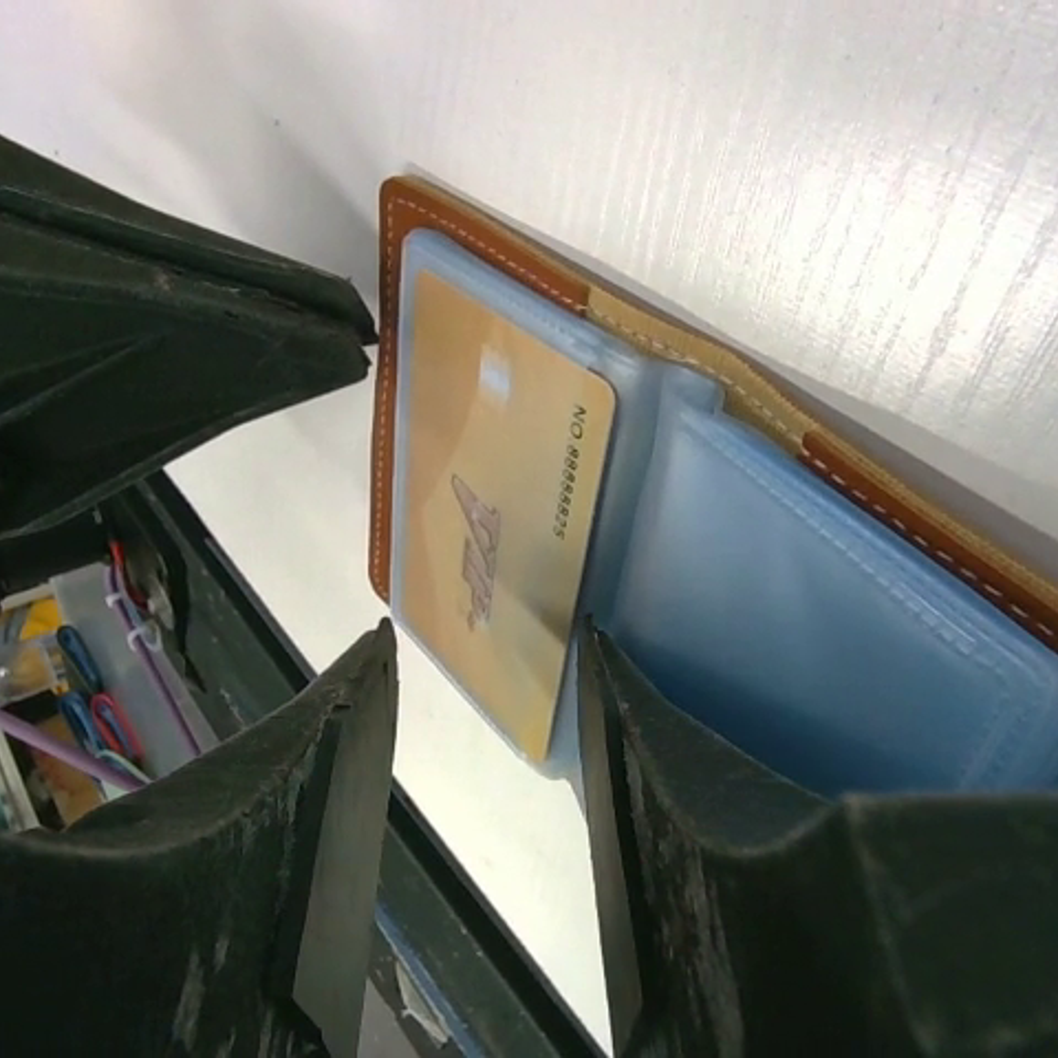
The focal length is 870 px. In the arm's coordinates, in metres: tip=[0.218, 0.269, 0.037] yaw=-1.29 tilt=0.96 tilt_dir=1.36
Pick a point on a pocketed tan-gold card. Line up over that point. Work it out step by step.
Pocketed tan-gold card: at (508, 424)
Going straight down, the gripper lands at: (549, 619)
Offset right in the picture: about -0.011 m
Offset up in the picture: about 0.034 m
Picture right, in the arm's axes = (cos(yaw), sin(yaw)) = (cos(-1.29), sin(-1.29)) = (0.277, -0.961)
Picture up, in the arm's axes = (-sin(yaw), cos(yaw)) = (0.961, 0.277)
Move = offset right * picture right + offset up * picture up = -0.011 * (0.277, -0.961) + 0.034 * (0.961, 0.277) = (0.030, 0.020) m
New position = tip + move = (0.218, 0.269) + (0.030, 0.020) = (0.248, 0.289) m
Distance to move = sqrt(0.030^2 + 0.020^2) = 0.036 m
Lined up already (within 0.02 m)? 0.036 >= 0.02, so no
